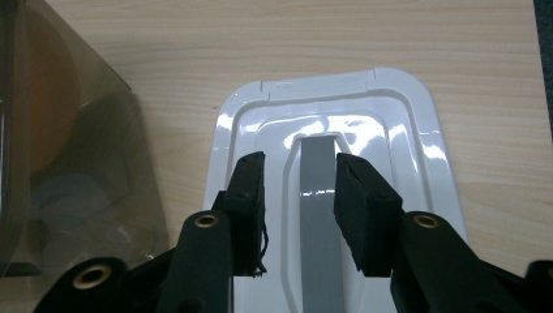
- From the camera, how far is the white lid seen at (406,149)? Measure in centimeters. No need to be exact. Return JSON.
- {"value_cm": 20}
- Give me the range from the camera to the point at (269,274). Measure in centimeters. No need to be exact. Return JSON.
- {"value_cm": 19}
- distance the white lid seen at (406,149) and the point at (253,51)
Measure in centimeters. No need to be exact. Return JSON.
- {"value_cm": 16}
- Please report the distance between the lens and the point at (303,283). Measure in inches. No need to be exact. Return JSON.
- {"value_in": 7}
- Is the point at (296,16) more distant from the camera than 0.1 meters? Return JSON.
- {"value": true}
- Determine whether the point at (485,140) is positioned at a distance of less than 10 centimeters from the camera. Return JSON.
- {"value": false}
